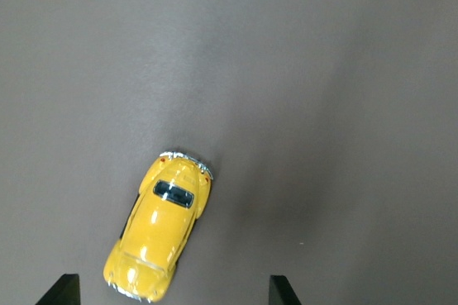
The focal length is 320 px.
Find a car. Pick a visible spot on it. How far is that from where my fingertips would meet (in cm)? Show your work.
Where the fingertips would meet: pixel (175, 282), depth ≈ 16.4 cm
Car: pixel (175, 186), depth ≈ 20.3 cm
Ahead = object depth - fingertip depth = 20.3 - 16.4 = 3.9 cm
Right of the fingertips ≈ -0.3 cm
Down from the fingertips ≈ -4.7 cm
Total distance = √(ahead² + right² + down²) = √(3.9² + (-0.3)² + (-4.7)²) = 6.1 cm
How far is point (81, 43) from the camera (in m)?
0.222
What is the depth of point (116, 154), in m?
0.232
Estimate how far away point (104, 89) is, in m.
0.226
